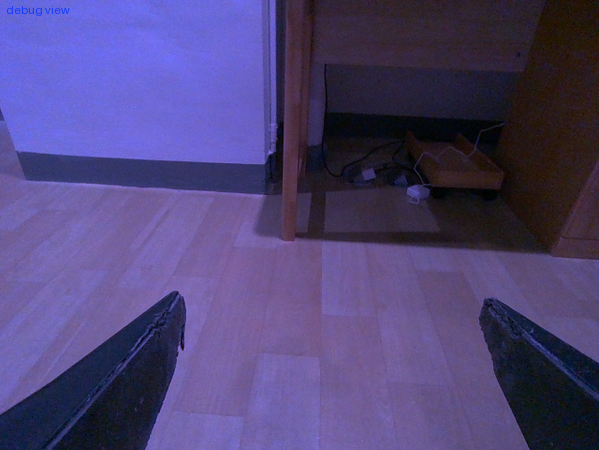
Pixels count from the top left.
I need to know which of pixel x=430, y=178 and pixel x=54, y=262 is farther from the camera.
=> pixel x=430, y=178
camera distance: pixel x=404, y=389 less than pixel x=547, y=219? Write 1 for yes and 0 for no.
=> 1
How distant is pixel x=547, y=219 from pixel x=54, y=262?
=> approximately 135.2 cm
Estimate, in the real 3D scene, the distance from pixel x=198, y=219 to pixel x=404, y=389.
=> approximately 74.6 cm
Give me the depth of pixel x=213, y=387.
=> approximately 65.2 cm
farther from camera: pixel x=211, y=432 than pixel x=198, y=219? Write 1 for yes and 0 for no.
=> 0
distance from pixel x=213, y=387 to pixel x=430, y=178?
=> approximately 103.8 cm
